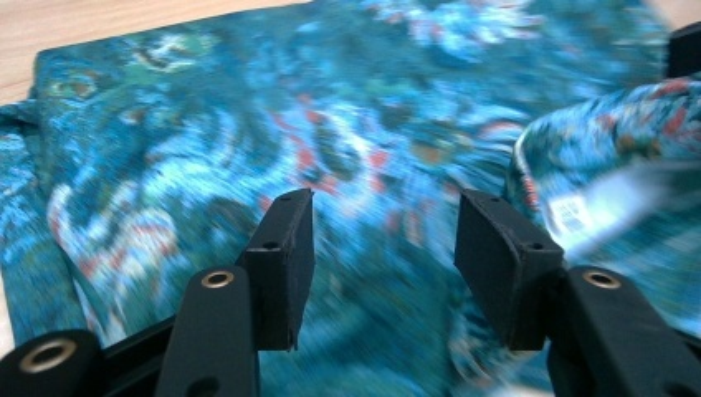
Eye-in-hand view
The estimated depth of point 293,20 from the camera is 20.5 cm.
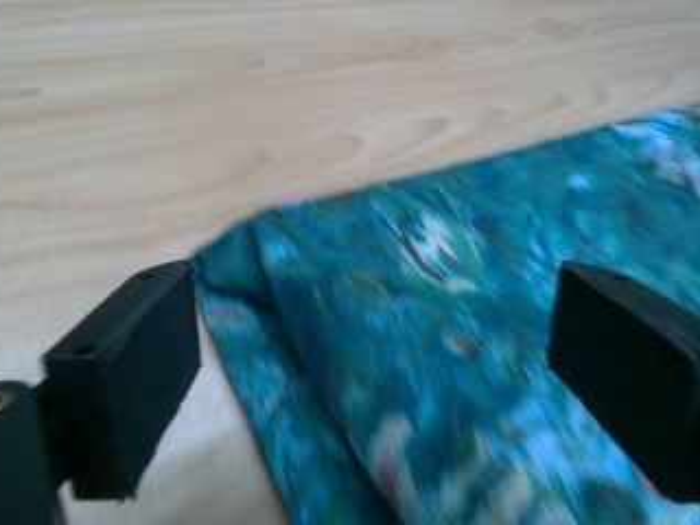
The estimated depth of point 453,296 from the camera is 15.0 cm.
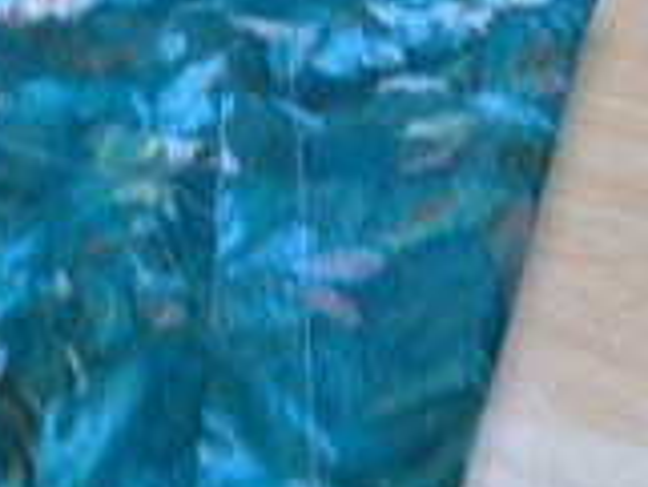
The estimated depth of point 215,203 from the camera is 19.7 cm.
